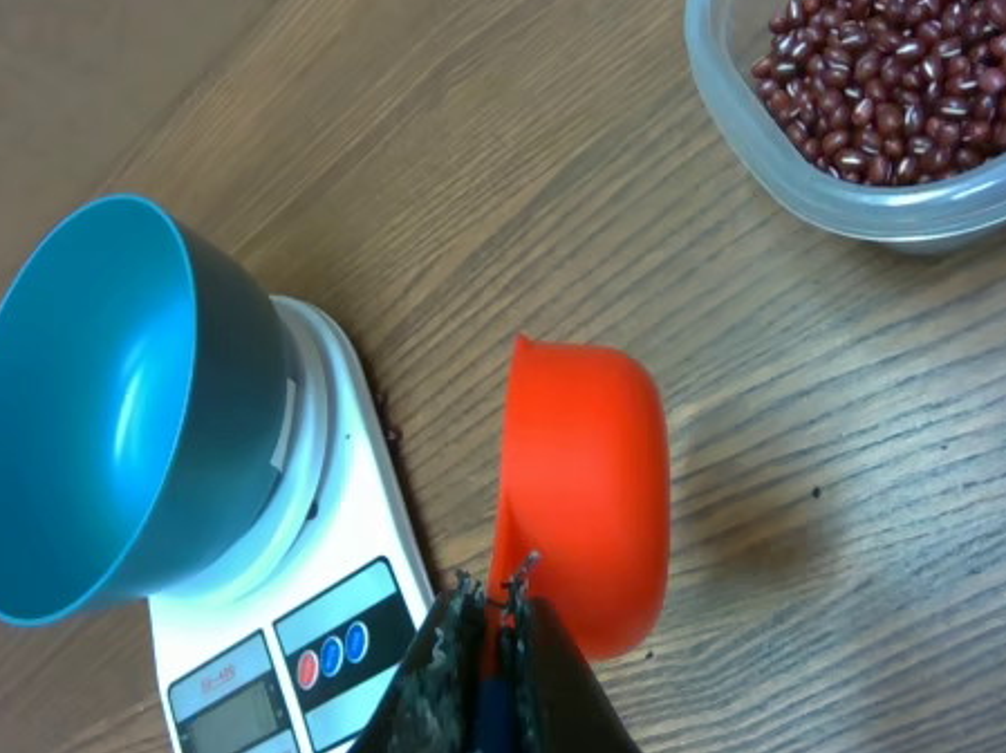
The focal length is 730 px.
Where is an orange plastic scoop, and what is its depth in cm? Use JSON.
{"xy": [581, 444], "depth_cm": 12.2}
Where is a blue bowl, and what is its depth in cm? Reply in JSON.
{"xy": [113, 476], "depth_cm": 34.6}
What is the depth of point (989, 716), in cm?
19.1
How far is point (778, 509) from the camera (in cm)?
23.1
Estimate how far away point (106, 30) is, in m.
0.446
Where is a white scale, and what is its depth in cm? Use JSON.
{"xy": [283, 628], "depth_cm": 30.0}
